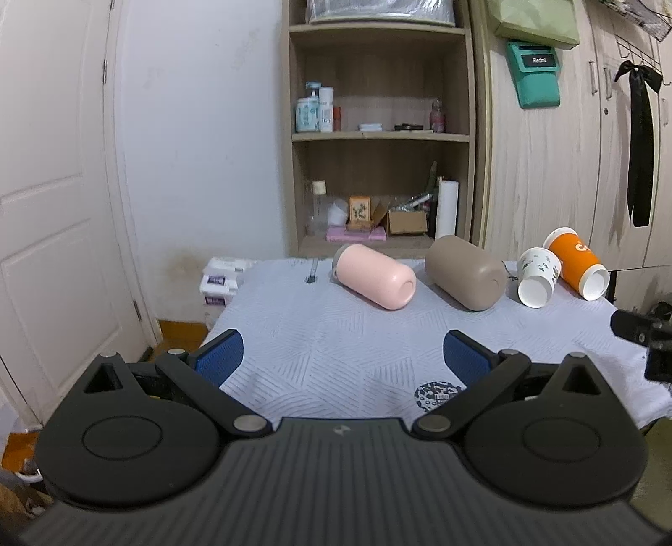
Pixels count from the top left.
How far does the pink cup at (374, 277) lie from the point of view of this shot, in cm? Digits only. 37.2
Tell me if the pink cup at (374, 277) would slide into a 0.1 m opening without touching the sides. Yes
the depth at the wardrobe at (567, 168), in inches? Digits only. 25.2
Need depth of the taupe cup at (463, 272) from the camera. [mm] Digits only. 355
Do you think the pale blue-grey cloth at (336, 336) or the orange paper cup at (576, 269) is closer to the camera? pale blue-grey cloth
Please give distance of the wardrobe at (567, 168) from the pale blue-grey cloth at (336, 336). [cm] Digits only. 75.0
